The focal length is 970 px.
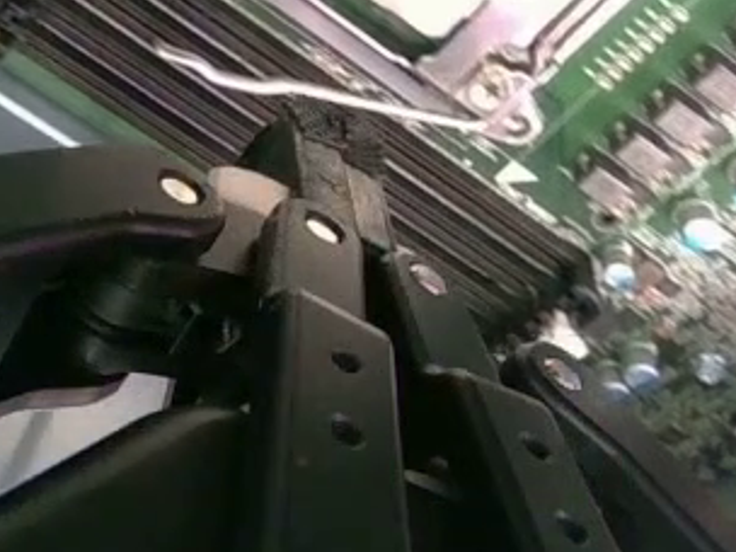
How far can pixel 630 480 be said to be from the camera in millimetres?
109

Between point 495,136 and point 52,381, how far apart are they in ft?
0.428

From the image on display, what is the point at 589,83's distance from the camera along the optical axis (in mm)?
201

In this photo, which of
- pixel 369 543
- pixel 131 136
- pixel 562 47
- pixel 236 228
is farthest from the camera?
pixel 131 136

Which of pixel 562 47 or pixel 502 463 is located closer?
pixel 502 463

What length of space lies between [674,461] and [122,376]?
0.065 metres

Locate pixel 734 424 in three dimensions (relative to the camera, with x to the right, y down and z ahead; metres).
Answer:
(0.092, 0.037, 0.259)

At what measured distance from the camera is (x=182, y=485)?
7.7 centimetres

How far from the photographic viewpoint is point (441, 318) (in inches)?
4.73

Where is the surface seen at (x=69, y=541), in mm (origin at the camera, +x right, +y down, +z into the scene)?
(-21, 19, 67)

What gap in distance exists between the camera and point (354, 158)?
0.149 meters

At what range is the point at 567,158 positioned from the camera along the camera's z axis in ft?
0.699

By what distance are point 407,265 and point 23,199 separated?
0.180 feet

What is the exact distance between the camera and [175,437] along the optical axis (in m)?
0.082

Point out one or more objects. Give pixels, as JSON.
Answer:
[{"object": "thin wire locking lever", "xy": [219, 78]}]

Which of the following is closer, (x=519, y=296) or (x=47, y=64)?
(x=47, y=64)

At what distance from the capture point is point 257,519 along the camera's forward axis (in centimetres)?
7.1

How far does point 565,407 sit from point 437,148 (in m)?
0.107
